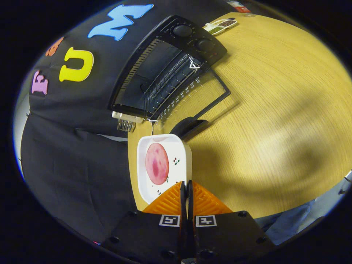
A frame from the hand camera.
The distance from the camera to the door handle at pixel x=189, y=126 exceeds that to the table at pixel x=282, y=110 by 10 centimetres.
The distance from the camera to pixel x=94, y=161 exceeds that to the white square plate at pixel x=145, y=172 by 34 centimetres.
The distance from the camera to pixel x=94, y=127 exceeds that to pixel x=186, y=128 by 68 centimetres.
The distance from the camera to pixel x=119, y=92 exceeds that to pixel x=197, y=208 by 19 centimetres.
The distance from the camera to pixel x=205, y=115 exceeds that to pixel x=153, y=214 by 18 centimetres.
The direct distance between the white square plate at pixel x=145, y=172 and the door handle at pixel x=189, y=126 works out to 14 centimetres.
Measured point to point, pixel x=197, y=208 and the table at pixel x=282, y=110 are 19 centimetres apart.
